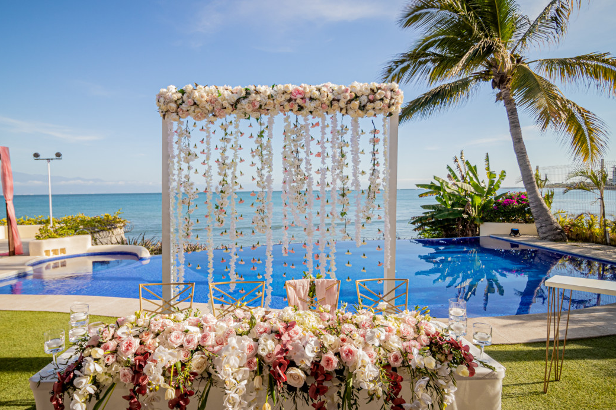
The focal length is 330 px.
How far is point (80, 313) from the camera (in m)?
1.751
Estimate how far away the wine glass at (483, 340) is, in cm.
164.0
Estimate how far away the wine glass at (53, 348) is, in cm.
158.9
